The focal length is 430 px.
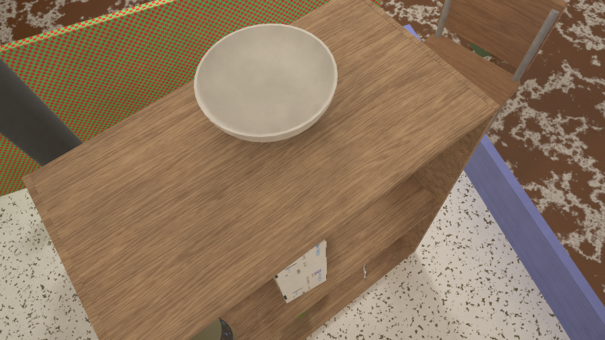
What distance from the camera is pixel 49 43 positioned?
1011 mm

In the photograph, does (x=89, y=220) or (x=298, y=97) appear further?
(x=298, y=97)

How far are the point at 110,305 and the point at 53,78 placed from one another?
88.6 centimetres

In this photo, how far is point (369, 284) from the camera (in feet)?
3.18

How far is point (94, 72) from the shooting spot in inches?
44.29

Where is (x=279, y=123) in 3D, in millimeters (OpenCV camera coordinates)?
(-27, -54, 507)

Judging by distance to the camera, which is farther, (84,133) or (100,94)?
(84,133)

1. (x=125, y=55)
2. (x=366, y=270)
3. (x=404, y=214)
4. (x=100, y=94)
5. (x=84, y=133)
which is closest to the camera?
(x=404, y=214)

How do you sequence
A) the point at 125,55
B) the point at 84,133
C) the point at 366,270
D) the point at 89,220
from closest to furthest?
the point at 89,220 → the point at 366,270 → the point at 125,55 → the point at 84,133

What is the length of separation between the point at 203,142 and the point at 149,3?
0.69 m

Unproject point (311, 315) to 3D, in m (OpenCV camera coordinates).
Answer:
(0.020, 0.319, 0.945)

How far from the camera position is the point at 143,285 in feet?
1.41

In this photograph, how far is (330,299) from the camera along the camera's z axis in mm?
959

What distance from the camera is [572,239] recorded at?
6.314 feet

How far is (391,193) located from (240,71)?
0.37 m

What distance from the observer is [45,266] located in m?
1.04

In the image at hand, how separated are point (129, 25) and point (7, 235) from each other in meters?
0.60

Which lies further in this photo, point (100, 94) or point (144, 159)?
point (100, 94)

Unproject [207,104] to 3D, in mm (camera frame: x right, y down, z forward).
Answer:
(-109, -75, 494)

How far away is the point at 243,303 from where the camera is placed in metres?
0.69

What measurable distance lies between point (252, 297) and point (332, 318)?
317 millimetres

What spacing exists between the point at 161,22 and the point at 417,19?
1925 millimetres

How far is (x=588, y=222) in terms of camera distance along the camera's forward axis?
76.97 inches
